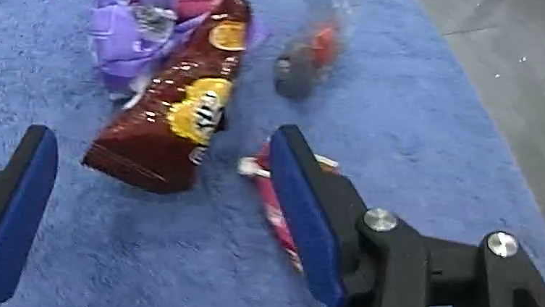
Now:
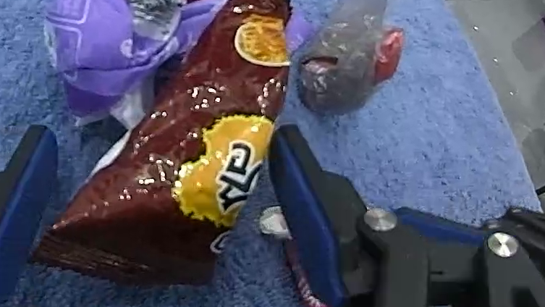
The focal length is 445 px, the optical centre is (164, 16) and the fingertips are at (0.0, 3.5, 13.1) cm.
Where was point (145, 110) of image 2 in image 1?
[149, 77]
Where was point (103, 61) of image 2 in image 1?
[123, 56]
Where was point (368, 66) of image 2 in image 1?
[309, 53]
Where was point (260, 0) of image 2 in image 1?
[231, 11]
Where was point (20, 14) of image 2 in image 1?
[73, 30]
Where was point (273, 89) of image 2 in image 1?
[232, 63]
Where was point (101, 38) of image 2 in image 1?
[121, 42]
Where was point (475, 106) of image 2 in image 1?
[452, 102]
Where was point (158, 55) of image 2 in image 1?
[159, 51]
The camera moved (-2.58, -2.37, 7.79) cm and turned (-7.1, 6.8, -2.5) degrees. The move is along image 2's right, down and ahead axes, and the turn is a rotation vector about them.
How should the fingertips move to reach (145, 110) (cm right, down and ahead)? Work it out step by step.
Match in image 1: (149, 77)
Lens distortion: small
With the camera's turn undone = (149, 77) rotated by (7.1, -6.8, 2.5) degrees = (95, 20)
Shift in y = 20 - 110 = -90 px
Pixels from centre = 20 - 16 = 4 px
Depth = (focal length × move down - pixels from centre × move ahead) / shift = (445 × (-2.37) - 4 × 7.79) / (-90) = (-1054.65 - 31.16) / (-90) = -1085.81 / (-90) = 12.1 cm
Right of the camera = (x - centre x) × depth / focal length = (145 - 164) × 12.1 / 445 = -0.5 cm
Down from the camera = (y - centre y) × depth / focal length = (110 - 16) × 12.1 / 445 = 2.6 cm
Offset = (right, down, depth) - fingertips = (-0.5, 2.6, 12.1) - (0.0, 3.5, 13.1) = (-0.5, -0.9, -1.0) cm
Between the fingers? maybe
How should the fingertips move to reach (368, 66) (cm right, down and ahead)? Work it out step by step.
Match in image 1: (309, 53)
Lens distortion: too large to triangulate
Depth ≈ 14.6 cm
Right of the camera ≈ 7.3 cm
Down from the camera ≈ 1.8 cm
Offset = (right, down, depth) - fingertips = (7.3, 1.8, 14.6) - (0.0, 3.5, 13.1) = (7.3, -1.7, 1.5) cm
Between the fingers? no
